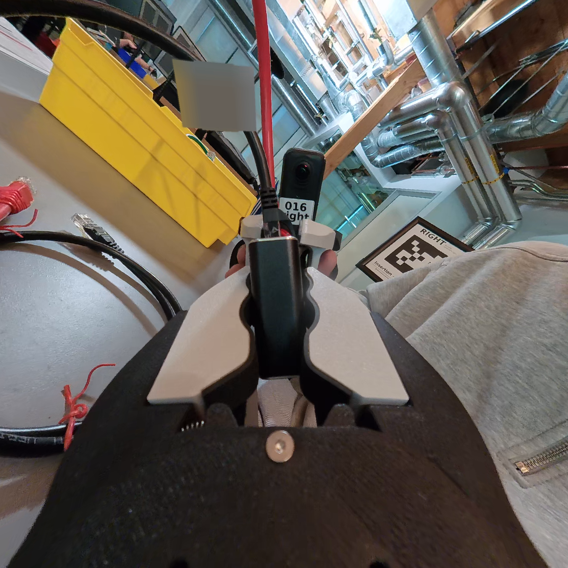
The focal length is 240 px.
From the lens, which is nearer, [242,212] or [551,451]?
[551,451]

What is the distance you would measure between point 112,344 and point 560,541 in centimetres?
30.1

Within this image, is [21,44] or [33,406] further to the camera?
[21,44]

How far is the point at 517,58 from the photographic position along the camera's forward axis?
2.310 meters

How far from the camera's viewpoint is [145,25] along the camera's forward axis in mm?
93

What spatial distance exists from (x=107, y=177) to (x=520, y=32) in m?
3.682

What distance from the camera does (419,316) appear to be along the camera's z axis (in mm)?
317

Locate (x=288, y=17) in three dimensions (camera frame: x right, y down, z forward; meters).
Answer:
(0.062, -3.827, 3.428)

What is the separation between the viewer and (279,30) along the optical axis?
4.025 m

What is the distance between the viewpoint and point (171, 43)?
0.099 metres

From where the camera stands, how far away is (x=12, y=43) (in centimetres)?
37.8

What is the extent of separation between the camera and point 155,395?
64mm

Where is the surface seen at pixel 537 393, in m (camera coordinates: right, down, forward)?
(0.213, 0.092, 0.200)

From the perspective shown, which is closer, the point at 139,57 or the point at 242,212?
the point at 242,212

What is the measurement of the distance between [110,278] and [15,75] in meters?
0.364

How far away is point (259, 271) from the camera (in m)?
0.097

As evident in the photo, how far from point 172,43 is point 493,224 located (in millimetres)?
3586
